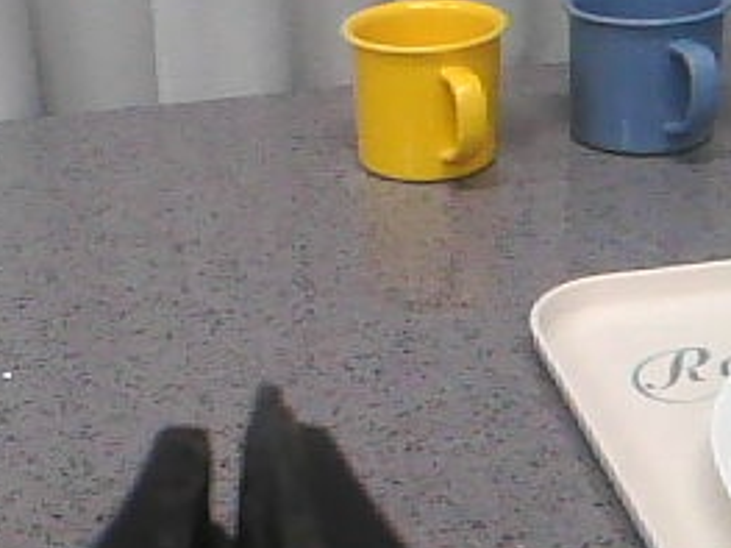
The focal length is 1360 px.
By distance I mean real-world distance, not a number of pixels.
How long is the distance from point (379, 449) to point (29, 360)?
0.14 meters

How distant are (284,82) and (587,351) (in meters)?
0.33

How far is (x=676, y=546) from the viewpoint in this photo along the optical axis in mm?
396

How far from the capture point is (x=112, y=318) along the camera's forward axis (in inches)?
20.95

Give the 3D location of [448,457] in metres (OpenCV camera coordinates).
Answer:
(0.026, 0.058, 0.440)

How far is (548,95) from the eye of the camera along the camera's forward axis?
73.9cm

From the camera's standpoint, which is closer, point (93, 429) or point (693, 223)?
point (93, 429)

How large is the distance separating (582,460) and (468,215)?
19.0 cm

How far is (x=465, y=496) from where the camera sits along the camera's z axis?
0.42m

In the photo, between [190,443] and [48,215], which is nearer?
[190,443]

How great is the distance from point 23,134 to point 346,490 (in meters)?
0.65

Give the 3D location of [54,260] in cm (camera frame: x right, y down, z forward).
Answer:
(-13.5, -0.6, 58.3)

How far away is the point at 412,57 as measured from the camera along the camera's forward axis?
2.002ft

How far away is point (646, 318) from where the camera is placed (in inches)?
20.12

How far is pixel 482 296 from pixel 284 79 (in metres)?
0.27

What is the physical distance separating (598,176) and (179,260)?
0.20m

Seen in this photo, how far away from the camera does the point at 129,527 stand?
0.330 ft

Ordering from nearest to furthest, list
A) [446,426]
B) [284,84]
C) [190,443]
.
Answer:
[190,443] < [446,426] < [284,84]

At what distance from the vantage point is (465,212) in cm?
60.9

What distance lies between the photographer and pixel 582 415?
0.44 meters

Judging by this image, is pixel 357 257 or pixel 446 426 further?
pixel 357 257

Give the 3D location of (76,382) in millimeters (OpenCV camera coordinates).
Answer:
(-105, 39, 490)

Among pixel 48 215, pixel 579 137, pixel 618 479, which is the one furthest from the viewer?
pixel 579 137
